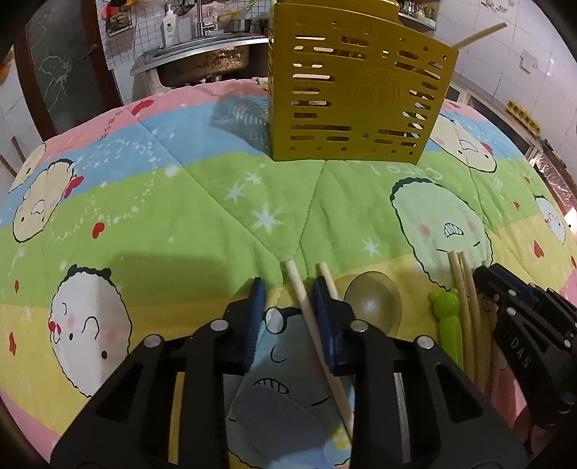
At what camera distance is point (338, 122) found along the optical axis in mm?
157

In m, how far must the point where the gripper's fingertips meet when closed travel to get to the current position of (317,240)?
0.03

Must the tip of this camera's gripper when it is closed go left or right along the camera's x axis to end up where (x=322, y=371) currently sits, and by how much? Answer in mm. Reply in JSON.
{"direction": "right", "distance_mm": 17}

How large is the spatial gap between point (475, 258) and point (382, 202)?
97mm

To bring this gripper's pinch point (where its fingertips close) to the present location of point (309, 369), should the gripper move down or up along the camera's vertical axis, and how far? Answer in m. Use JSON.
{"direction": "down", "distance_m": 0.035}

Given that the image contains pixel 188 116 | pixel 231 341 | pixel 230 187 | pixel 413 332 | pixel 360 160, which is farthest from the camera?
pixel 188 116

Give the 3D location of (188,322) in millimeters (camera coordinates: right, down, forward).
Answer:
(-55, 51, 107)

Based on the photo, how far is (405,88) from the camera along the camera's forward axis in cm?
13.0

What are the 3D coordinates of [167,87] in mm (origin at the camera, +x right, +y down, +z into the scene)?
(-549, -646, 745)

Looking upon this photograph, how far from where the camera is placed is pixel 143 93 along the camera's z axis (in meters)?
0.97

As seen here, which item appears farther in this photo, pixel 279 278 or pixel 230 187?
pixel 230 187

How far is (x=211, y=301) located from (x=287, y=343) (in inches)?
1.87

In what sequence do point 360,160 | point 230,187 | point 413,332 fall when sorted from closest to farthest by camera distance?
1. point 413,332
2. point 230,187
3. point 360,160

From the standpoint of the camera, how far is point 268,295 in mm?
118

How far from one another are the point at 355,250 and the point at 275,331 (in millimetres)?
67

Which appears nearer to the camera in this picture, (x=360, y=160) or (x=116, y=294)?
(x=116, y=294)

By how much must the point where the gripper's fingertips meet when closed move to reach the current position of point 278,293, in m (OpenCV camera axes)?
(-0.005, 0.000, -0.012)

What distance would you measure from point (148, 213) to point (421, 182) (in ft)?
0.75

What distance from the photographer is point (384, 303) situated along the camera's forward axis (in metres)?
0.11

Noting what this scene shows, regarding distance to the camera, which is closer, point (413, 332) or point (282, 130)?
point (413, 332)

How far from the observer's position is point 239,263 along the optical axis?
0.13m

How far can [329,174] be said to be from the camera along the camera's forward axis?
17.0 cm

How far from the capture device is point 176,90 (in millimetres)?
257

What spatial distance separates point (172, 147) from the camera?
18.2 centimetres

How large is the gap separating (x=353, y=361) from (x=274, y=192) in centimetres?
12.0

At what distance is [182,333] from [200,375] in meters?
0.06

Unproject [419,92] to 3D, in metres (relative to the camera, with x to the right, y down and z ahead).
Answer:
(0.110, -0.114, 0.136)
